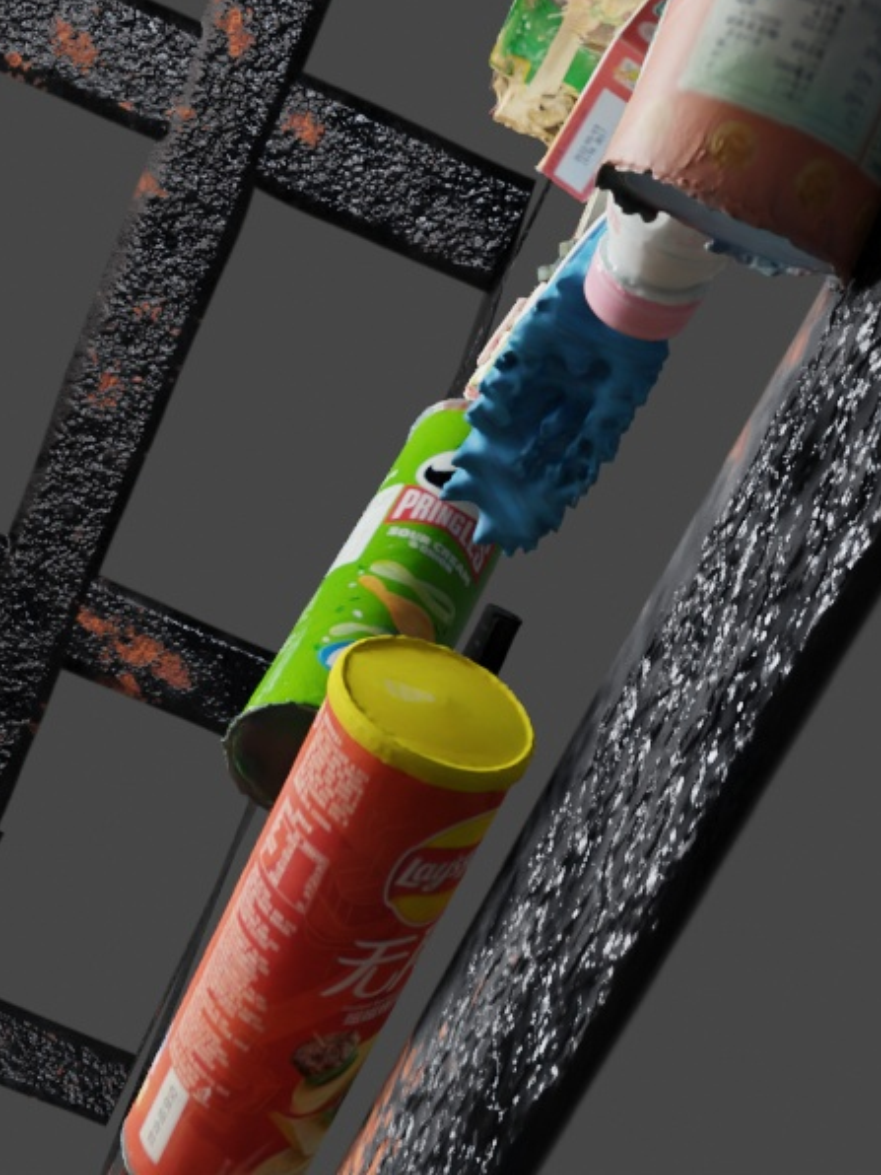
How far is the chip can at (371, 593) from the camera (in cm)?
82.4
